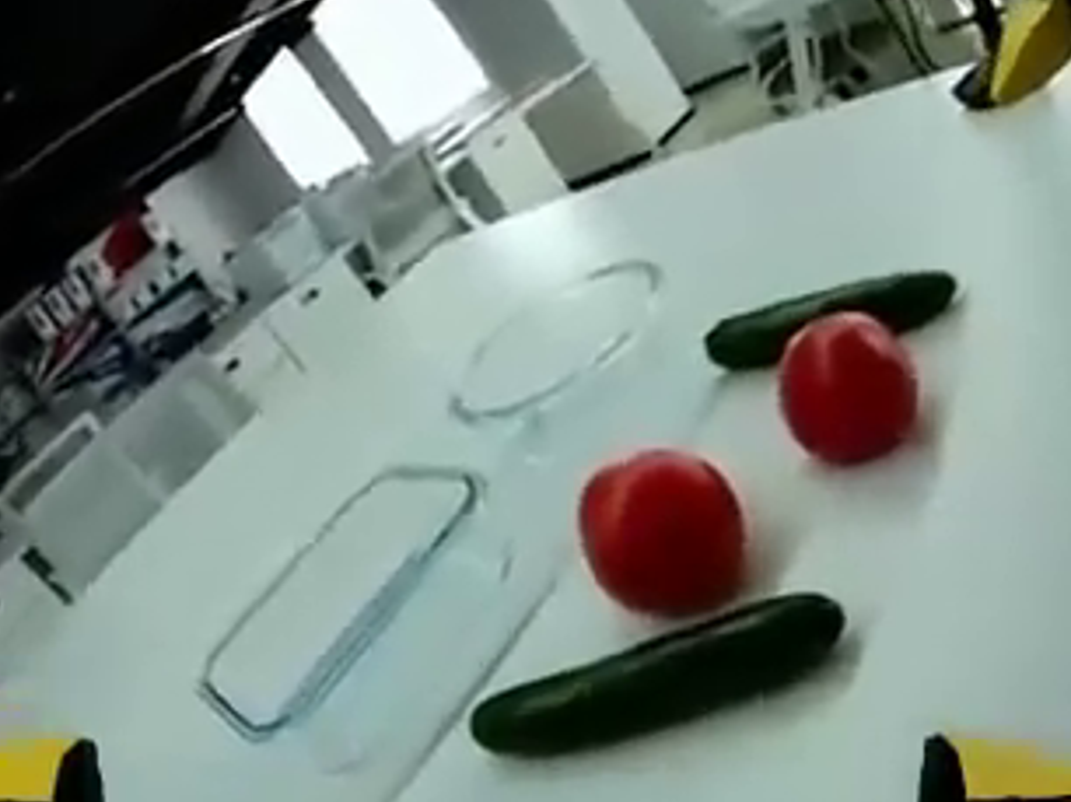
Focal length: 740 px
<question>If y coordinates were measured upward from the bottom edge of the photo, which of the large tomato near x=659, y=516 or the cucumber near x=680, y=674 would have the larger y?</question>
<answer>The large tomato.</answer>
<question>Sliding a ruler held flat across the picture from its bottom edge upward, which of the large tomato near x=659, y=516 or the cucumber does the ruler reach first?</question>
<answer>The cucumber.</answer>
